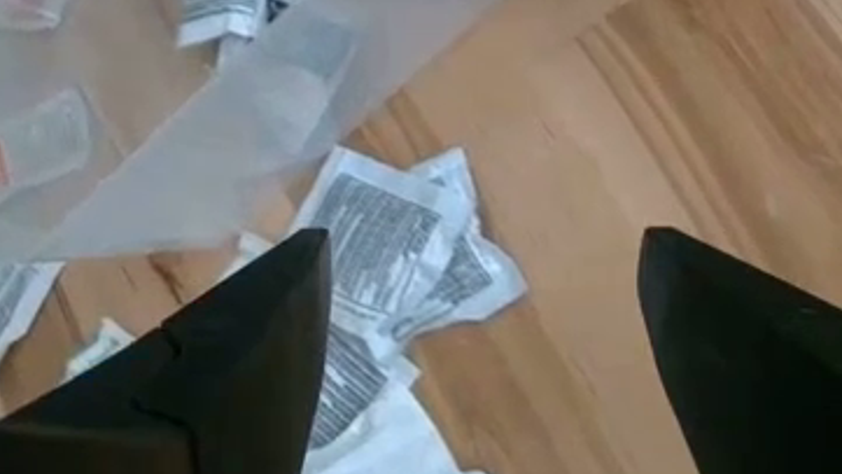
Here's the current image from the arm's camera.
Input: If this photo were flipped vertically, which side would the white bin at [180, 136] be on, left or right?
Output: left
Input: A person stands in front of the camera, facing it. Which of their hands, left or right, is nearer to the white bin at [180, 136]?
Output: right
